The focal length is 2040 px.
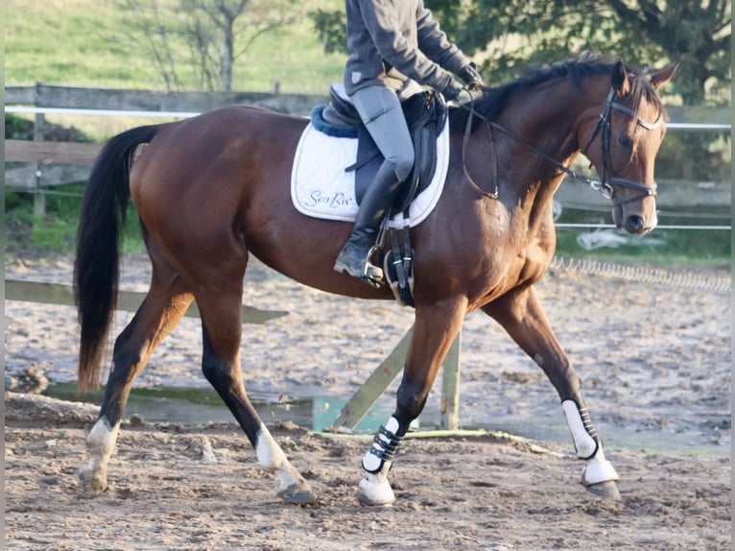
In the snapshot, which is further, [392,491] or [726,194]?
[726,194]

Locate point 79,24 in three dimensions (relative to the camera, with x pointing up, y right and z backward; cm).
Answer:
(582, -669, -4725)

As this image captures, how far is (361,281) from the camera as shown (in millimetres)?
10156

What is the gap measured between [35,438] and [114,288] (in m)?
1.31

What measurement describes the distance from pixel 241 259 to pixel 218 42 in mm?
30263

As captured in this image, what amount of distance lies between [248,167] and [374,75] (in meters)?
0.85

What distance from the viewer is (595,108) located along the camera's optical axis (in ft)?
31.2

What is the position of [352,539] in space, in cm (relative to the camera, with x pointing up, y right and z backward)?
(-112, -6, -870)

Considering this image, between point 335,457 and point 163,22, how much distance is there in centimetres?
3035

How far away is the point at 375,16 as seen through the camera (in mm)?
9562

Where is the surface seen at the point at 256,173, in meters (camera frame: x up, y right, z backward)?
(0.52, -0.56, -10.31)

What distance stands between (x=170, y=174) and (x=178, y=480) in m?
1.57

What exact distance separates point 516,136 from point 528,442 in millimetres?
3204

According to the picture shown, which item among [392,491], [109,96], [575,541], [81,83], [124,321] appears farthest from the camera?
[81,83]

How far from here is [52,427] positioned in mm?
12484

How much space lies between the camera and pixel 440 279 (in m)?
9.58

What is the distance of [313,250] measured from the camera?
10148mm

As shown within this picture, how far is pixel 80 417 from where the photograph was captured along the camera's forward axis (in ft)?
41.7

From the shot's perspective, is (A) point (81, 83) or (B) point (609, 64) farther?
(A) point (81, 83)

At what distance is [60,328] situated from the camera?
18437 mm

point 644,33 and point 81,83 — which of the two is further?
point 81,83

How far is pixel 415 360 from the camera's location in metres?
9.70

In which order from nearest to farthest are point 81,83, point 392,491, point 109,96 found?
point 392,491 < point 109,96 < point 81,83
